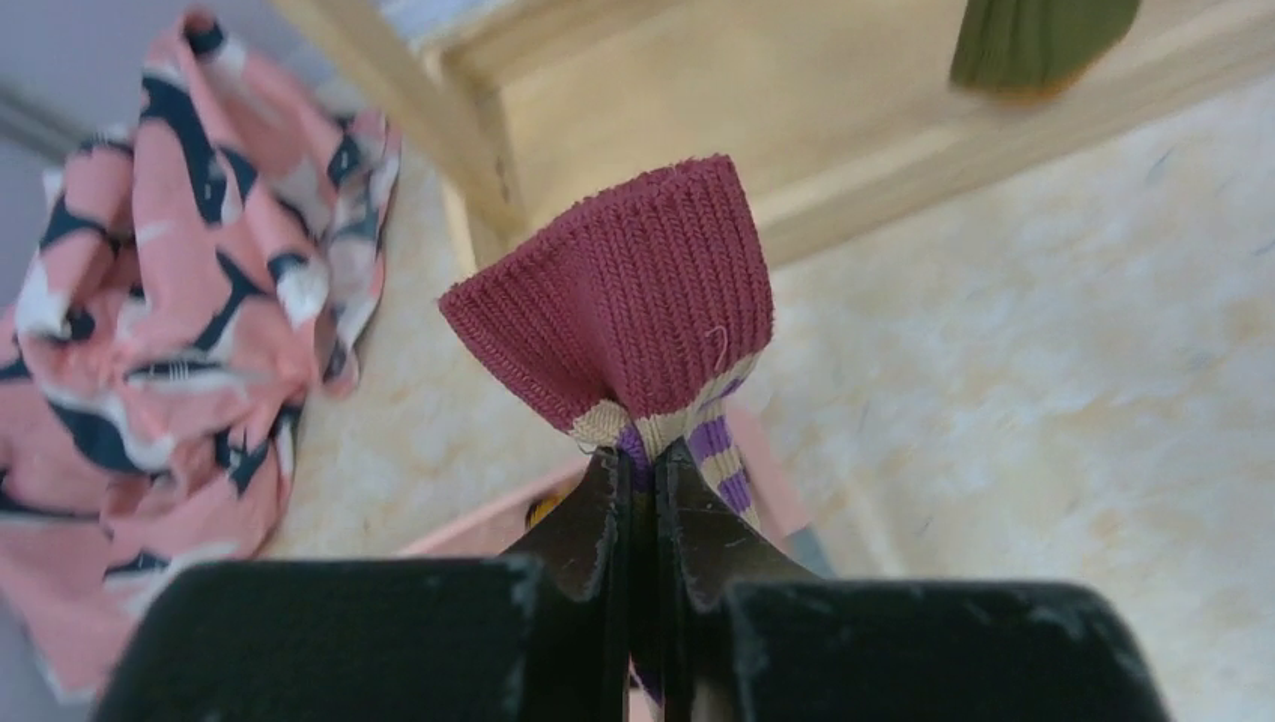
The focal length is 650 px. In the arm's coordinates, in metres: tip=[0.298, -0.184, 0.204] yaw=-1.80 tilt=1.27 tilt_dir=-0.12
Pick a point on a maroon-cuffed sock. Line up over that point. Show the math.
Maroon-cuffed sock: at (632, 301)
Going straight down, the gripper lands at: (648, 445)
Error right in the image ~ 0.010 m (measured parallel to the ground, though from here the point appears left of the landing spot)
Error up in the image ~ 0.016 m
Image right, in the arm's axes = (cos(yaw), sin(yaw)) = (cos(-1.80), sin(-1.80)) = (-0.227, -0.974)
Image up, in the arm's axes = (-sin(yaw), cos(yaw)) = (0.974, -0.227)
Move = error right * image right + error up * image up = 0.010 * (-0.227, -0.974) + 0.016 * (0.974, -0.227) = (0.013, -0.013) m
Goal = tip + move = (0.298, -0.184) + (0.013, -0.013) = (0.311, -0.197) m
Length of the move = sqrt(0.013**2 + (-0.013)**2) = 0.018 m
Already lined up (within 0.02 m)? 0.018 < 0.02, so yes
